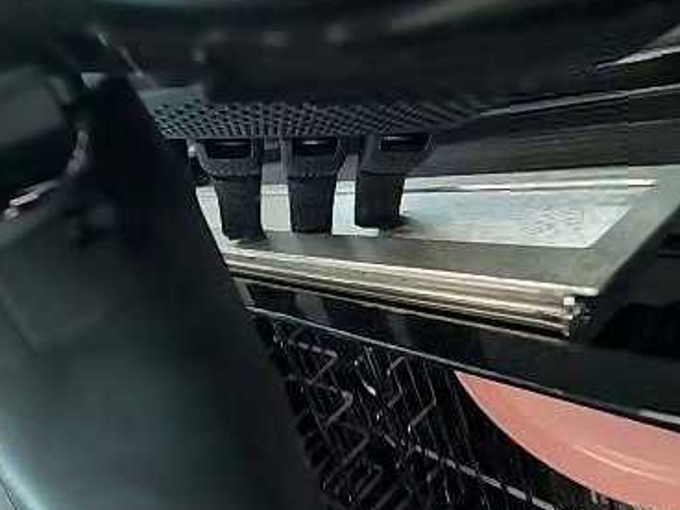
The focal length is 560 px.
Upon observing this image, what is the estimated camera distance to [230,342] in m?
0.061

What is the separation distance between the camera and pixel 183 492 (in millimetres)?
60

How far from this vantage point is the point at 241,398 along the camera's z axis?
0.062 meters

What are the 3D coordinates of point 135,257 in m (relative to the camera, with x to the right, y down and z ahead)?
(-0.020, 0.000, 0.052)

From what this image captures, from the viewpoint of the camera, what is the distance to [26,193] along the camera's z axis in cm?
5.3

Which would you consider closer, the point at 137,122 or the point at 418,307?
the point at 137,122

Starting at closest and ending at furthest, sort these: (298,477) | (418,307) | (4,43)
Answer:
(4,43)
(298,477)
(418,307)

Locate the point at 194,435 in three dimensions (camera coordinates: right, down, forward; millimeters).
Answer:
(-16, 20, 59)

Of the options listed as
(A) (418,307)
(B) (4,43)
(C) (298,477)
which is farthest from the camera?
(A) (418,307)

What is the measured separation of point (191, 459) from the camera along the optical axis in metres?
0.059

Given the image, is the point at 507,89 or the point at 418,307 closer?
the point at 507,89

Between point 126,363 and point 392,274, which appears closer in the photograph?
point 126,363

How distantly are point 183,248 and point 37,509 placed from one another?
0.036 meters

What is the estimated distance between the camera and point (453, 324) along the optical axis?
11.2 cm

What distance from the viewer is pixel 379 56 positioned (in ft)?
0.177

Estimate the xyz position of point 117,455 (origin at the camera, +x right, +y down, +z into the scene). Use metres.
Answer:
(-0.024, 0.022, 0.056)

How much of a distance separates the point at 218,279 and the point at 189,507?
2.7 cm

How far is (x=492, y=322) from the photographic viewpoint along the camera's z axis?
108mm

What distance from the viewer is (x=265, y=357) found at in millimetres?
69

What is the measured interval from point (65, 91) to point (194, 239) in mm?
19

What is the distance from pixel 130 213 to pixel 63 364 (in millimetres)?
16

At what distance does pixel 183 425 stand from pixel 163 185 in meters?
0.026
